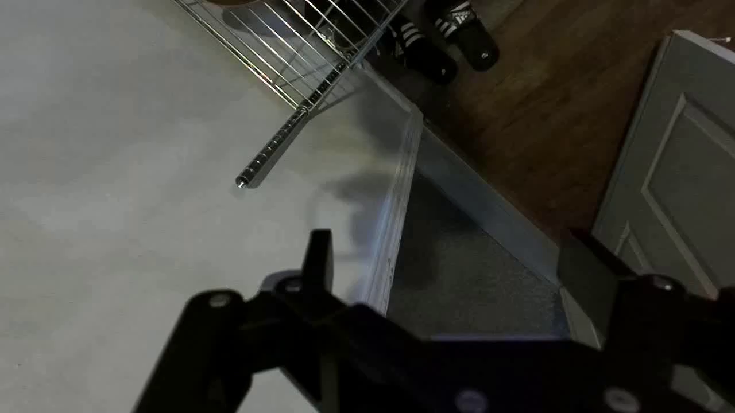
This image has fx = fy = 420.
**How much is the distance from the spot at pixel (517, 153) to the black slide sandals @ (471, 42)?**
0.50 meters

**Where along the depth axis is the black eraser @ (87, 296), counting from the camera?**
no black eraser in this image

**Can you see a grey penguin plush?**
no

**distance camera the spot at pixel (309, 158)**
0.85 meters

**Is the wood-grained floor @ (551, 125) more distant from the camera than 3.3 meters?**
no

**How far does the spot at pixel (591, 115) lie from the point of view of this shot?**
1.40 meters

